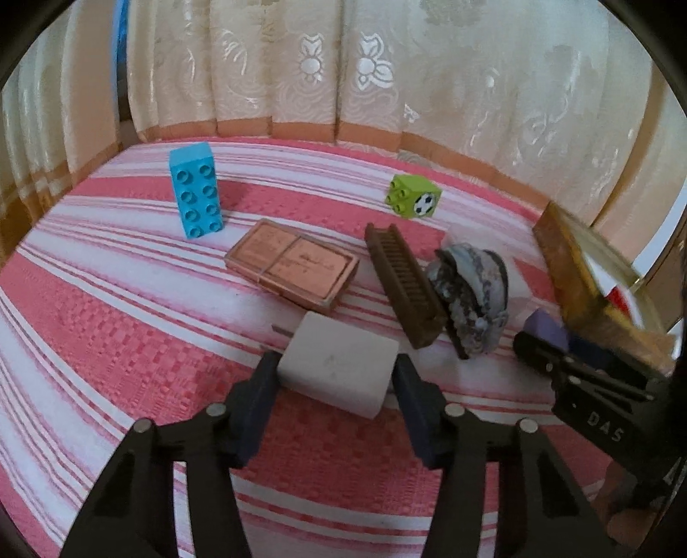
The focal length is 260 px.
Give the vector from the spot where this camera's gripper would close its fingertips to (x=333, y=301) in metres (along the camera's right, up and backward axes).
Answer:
(-0.001, 0.031, -0.011)

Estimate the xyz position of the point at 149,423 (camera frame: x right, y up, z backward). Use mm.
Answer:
(-60, -42, -61)

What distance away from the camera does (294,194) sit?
23.3cm

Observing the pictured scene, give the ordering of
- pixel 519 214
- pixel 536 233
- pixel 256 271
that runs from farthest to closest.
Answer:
1. pixel 519 214
2. pixel 536 233
3. pixel 256 271

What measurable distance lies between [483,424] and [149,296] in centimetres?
18.8

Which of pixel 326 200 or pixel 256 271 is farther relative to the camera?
pixel 326 200

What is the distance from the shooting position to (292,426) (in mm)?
109

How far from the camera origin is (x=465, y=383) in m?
0.13

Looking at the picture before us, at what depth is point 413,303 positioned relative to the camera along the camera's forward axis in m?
0.15

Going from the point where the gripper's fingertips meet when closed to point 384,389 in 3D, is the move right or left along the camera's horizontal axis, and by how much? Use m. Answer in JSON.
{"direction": "right", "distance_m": 0.020}

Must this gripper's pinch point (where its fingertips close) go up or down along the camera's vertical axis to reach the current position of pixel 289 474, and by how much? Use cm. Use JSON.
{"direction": "down", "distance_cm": 4.5}

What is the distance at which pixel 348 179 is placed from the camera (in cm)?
26.8

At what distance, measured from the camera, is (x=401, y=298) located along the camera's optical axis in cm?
15.0

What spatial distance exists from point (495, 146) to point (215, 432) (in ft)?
1.41

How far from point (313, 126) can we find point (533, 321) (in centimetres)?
35.0

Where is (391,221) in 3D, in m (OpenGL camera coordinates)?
(0.050, 0.064, -0.225)

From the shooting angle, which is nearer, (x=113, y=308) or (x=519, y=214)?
(x=113, y=308)

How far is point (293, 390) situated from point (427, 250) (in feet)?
0.50

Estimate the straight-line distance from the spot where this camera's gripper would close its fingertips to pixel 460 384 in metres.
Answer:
0.07

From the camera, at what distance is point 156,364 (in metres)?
0.11

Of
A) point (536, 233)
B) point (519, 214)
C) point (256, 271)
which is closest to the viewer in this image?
point (256, 271)

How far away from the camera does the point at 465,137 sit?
11.44 inches

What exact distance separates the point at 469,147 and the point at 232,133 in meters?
0.36

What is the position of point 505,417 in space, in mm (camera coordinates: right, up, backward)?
(101, -74, -119)

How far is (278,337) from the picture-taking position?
0.451ft

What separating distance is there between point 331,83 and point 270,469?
0.39 m
